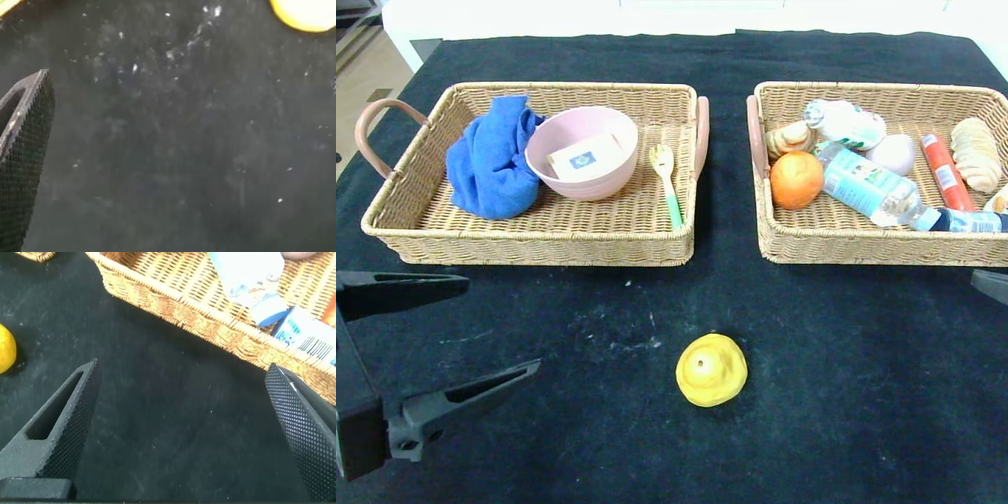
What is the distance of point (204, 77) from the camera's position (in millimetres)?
284

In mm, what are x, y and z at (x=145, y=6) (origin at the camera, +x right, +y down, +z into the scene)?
(-17, -92, 286)

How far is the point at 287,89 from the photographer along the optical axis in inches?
11.33

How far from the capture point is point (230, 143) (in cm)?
28.0

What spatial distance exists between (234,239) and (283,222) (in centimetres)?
3.8

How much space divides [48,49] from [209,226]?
173mm

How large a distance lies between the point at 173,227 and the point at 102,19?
0.161m

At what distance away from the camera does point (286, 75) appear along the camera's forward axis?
0.948 feet

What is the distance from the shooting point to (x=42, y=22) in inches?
10.95

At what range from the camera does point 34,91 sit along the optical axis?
106mm

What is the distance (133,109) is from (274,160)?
109mm

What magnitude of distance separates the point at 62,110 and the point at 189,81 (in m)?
0.095

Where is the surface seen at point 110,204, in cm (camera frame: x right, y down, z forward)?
(-4.0, 5.4, 26.9)

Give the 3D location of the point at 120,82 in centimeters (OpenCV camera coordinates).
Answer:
(-3.5, -3.2, 27.8)

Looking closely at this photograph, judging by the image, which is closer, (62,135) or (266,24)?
(62,135)

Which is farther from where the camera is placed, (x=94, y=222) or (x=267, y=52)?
(x=267, y=52)

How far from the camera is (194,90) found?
28.2cm

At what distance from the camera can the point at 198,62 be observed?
0.284 m

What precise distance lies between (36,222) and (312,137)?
0.678ft

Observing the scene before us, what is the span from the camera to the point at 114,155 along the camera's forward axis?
0.895 feet
